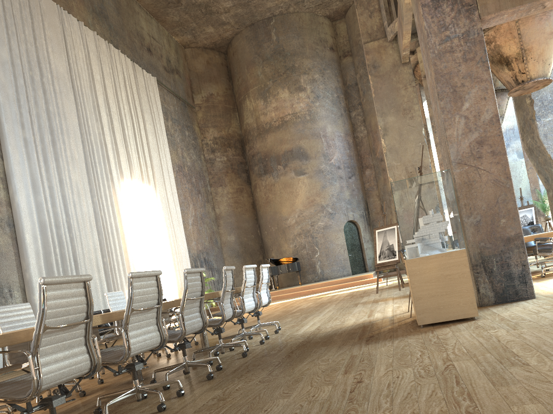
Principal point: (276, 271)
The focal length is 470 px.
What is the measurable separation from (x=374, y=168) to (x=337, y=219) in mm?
3165

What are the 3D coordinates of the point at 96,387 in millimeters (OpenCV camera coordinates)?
(-1915, 1242, 5060)

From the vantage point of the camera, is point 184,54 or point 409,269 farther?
point 184,54

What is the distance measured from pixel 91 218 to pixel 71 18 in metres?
5.48

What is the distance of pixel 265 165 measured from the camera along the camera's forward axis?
20.4m

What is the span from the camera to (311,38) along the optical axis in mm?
19922

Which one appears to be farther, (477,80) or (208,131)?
(208,131)

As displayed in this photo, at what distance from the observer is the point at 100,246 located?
11937 mm

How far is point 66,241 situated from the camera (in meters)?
10.7

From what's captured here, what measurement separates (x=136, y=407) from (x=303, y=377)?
1.31 metres

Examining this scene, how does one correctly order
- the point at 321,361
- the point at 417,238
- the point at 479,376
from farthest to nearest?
the point at 417,238, the point at 321,361, the point at 479,376

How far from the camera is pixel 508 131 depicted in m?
19.5

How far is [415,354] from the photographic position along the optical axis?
145 inches

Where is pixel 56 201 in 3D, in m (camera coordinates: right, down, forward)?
(-4.87, -1.54, 10.53)

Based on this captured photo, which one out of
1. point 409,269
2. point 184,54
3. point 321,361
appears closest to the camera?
point 321,361

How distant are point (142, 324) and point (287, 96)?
58.7 ft

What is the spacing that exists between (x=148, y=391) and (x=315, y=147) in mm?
17412

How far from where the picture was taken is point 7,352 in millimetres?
2468

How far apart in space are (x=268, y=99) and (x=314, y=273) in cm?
754

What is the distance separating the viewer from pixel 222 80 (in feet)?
71.1

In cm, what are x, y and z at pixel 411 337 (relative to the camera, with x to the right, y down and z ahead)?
(128, 63, 448)

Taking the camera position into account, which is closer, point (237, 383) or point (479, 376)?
point (479, 376)

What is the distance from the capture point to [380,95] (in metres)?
12.5
